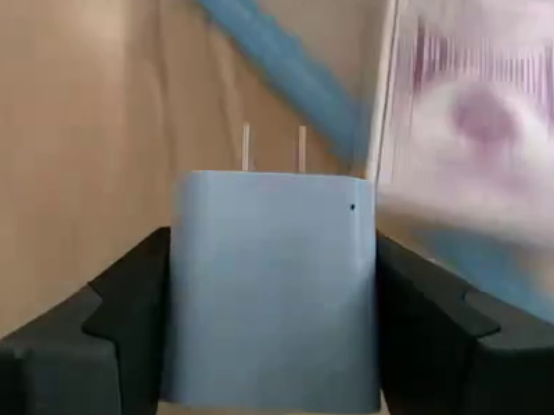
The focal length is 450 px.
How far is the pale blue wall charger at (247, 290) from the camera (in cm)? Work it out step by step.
Actual size ≈ 3.8 cm
Edge pixels: (171, 287), (374, 296)
Size in the image = √((374 − 171)² + (296 − 287)²) = 203 px
Distance = focal length × actual size ÷ size in the image = 450 × 3.8 ÷ 203 = 8.4 cm
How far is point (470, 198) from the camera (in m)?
0.143
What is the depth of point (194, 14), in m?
0.172
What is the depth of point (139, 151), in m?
0.149
